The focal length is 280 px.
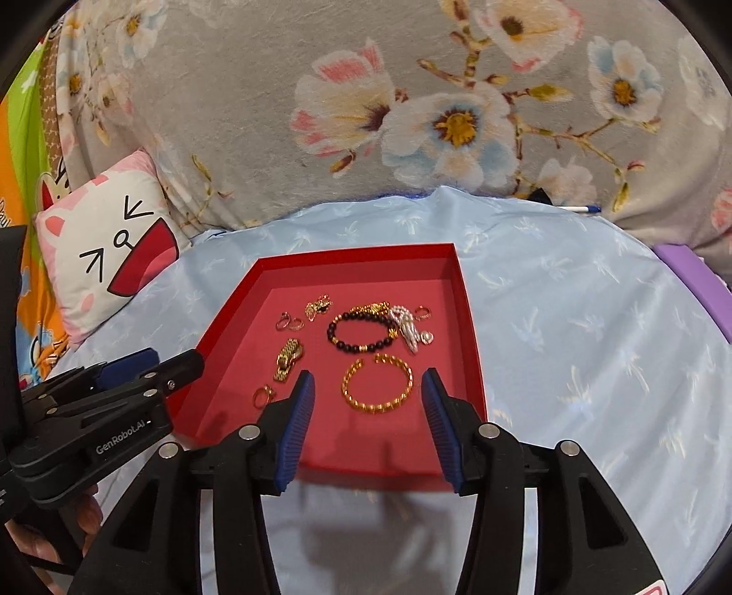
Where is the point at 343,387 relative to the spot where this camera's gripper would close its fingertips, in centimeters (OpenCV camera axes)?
(-2.1, 2.9, 9.8)

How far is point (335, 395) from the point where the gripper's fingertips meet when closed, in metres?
0.112

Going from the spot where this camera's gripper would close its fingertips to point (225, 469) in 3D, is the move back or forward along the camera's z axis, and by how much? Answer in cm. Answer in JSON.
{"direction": "back", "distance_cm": 6.9}

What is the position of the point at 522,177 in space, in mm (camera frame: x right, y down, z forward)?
(264, -223, 396)

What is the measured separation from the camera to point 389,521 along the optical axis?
146 millimetres

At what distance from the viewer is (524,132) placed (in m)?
0.329

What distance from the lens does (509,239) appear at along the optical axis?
0.336 meters

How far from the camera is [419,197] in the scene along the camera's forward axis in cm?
45.9

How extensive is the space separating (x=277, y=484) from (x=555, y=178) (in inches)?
21.11

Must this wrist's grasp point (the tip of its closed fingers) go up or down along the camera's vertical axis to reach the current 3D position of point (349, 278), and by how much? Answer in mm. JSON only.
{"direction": "up", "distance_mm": 71}

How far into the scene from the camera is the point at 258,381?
252 mm

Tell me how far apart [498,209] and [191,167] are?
58.4 centimetres

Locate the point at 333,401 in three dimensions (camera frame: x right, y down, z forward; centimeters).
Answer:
(-2.8, 7.8, 22.7)

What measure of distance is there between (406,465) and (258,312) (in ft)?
0.808

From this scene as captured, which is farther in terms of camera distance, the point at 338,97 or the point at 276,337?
the point at 338,97

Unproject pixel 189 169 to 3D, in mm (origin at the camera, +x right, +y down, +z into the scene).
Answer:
(-370, -288, 452)

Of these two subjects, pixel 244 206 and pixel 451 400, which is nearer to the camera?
pixel 451 400

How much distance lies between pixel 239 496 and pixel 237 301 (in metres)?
0.269

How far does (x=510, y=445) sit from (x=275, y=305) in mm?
316

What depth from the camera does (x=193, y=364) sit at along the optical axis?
14.6cm

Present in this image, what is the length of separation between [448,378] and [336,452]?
0.108 meters

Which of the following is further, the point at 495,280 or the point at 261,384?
the point at 495,280

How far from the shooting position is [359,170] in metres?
0.445

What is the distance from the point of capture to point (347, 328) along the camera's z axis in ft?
0.951

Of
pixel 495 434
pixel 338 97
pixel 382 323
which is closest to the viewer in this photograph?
pixel 495 434

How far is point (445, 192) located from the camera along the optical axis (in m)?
0.414

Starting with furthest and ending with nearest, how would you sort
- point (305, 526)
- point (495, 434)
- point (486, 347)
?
point (486, 347) → point (305, 526) → point (495, 434)
